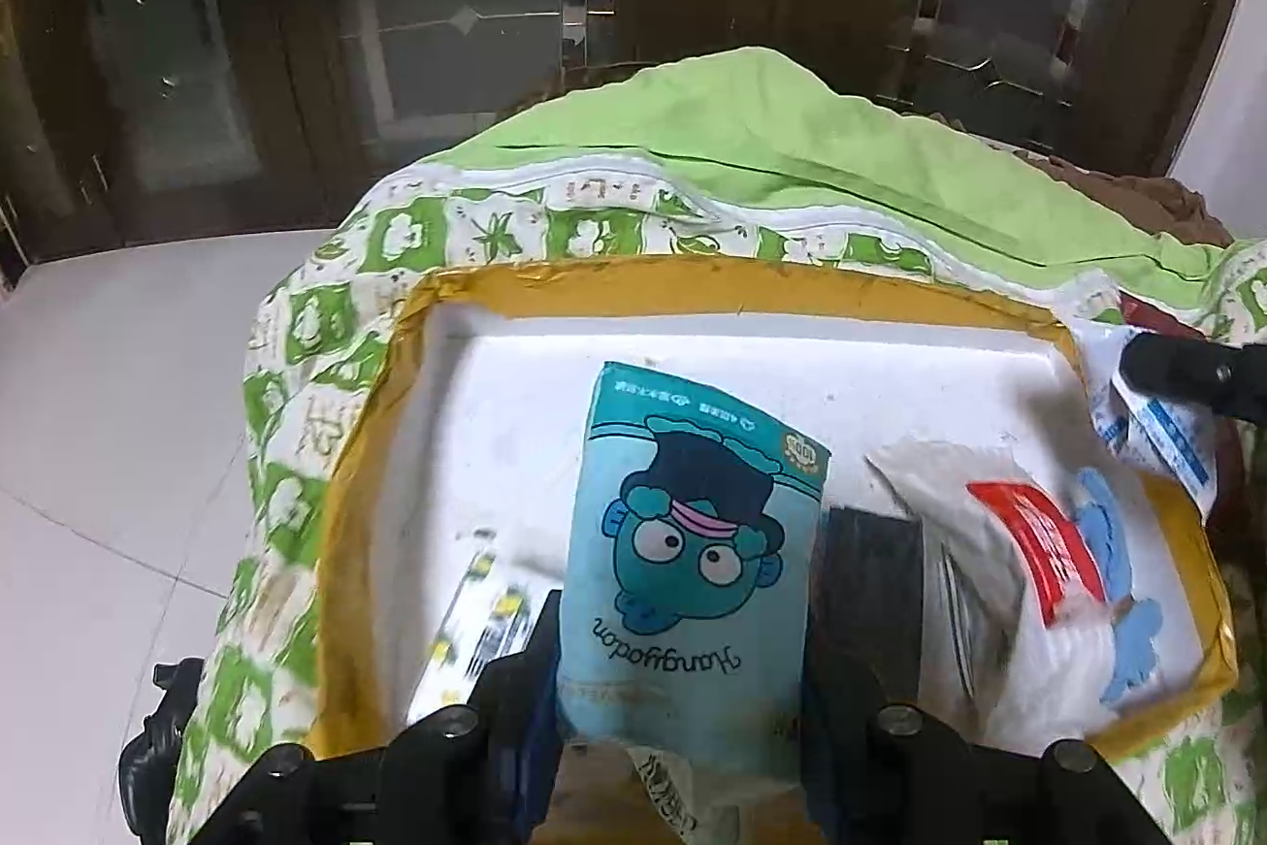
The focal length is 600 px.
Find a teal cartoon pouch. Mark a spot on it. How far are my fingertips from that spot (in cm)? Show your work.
Where the fingertips would meet: at (676, 605), depth ≈ 13.1 cm
Teal cartoon pouch: at (691, 573), depth ≈ 9.7 cm
Ahead = object depth − fingertip depth = 9.7 − 13.1 = -3.4 cm
Right of the fingertips ≈ 0.2 cm
Down from the fingertips ≈ -1.4 cm
Straight-line distance = √(ahead² + right² + down²) = √((-3.4)² + 0.2² + (-1.4)²) = 3.7 cm
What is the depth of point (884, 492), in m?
0.215
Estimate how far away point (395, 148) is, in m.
0.953
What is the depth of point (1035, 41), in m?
0.657
